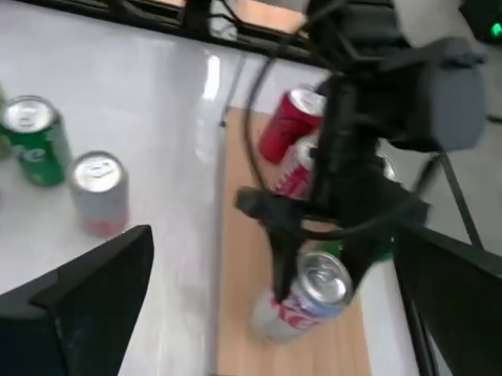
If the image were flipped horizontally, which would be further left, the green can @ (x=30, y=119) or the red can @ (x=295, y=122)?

The red can.

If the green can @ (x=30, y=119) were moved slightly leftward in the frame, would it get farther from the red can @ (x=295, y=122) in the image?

Yes.

